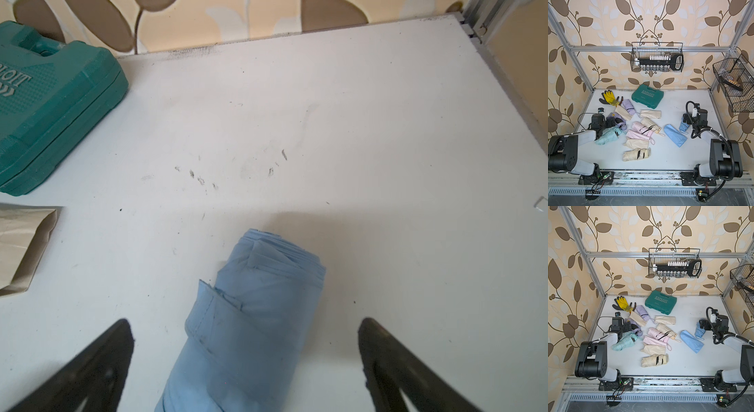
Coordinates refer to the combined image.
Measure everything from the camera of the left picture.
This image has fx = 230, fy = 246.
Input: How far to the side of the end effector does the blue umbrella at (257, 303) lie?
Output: right by 0.3 inches
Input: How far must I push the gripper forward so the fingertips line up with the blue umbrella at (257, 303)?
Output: 1.5 inches
